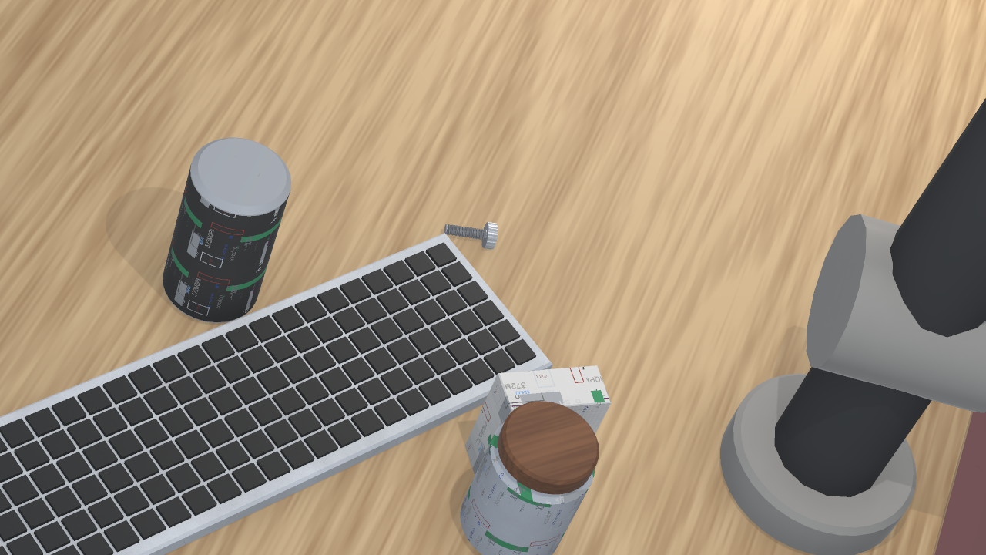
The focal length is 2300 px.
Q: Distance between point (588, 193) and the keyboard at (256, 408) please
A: 0.35 m
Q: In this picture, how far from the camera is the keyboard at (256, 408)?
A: 1.50 m
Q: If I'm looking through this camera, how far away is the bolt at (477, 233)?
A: 1.66 m
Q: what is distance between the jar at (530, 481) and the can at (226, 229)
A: 0.26 m
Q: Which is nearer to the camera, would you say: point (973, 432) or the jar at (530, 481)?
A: The jar at (530, 481)
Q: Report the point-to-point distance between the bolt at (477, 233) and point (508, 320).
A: 0.08 m
